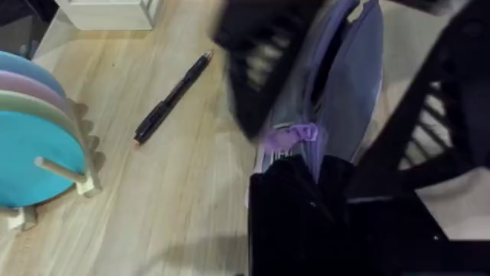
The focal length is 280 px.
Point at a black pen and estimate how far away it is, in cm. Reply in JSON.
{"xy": [150, 123], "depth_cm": 30.5}
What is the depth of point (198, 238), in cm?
25.5
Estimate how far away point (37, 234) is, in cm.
27.1
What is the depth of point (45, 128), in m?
0.224
